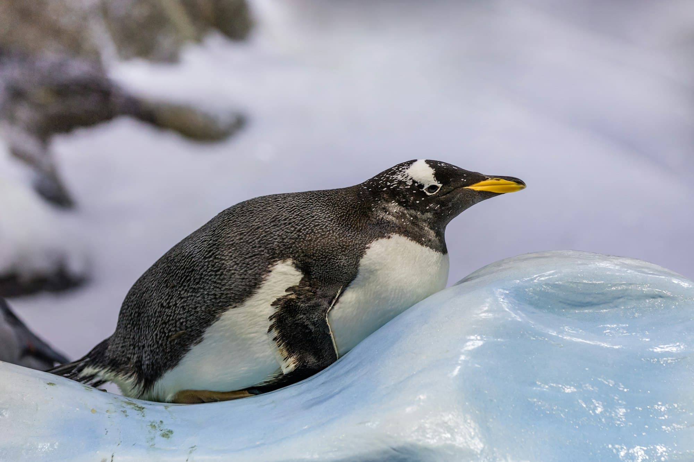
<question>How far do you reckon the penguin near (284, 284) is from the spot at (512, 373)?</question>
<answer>My estimate is 11.7 inches.</answer>
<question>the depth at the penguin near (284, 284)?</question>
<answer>Roughly 39.6 inches.</answer>
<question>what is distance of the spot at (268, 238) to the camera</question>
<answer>Depth: 40.7 inches.</answer>
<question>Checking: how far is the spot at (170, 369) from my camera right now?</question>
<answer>Approximately 40.4 inches.</answer>
